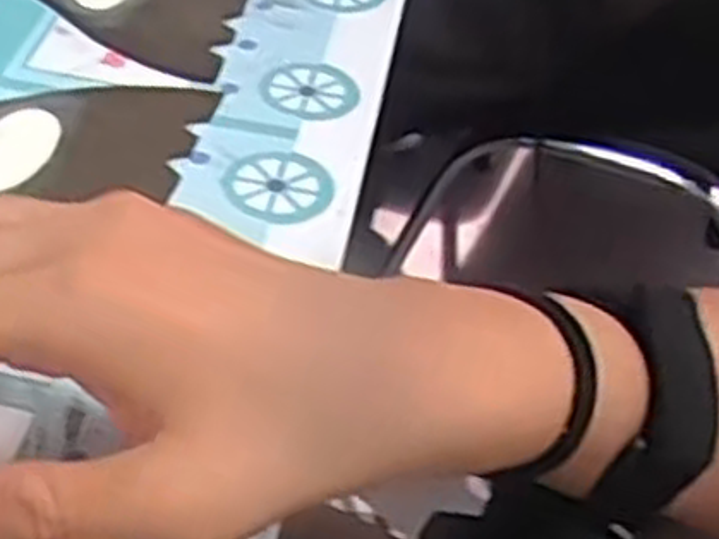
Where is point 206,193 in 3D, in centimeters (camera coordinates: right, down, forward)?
(-5.6, -2.8, 41.5)

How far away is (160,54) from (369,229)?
99.4 cm

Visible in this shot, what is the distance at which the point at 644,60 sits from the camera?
3.058 ft

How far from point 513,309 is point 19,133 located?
21.7 centimetres

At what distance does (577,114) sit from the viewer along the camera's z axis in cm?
98.5

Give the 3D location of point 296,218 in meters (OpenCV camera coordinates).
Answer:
(-0.023, -0.018, 0.411)

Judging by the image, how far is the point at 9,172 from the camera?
406 mm

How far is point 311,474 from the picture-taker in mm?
242

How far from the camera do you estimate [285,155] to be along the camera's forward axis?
0.437 meters

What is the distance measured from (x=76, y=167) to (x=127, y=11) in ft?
0.361

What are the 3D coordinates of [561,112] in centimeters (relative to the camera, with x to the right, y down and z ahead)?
(16.1, -12.9, 98.2)

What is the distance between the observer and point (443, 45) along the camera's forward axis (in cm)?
93.4

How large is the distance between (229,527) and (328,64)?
28.7cm

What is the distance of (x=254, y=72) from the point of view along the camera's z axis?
475 mm

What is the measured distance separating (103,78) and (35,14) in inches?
2.22

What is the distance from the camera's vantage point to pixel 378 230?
1458 mm

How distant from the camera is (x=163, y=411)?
0.238 m

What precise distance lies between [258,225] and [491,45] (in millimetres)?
561
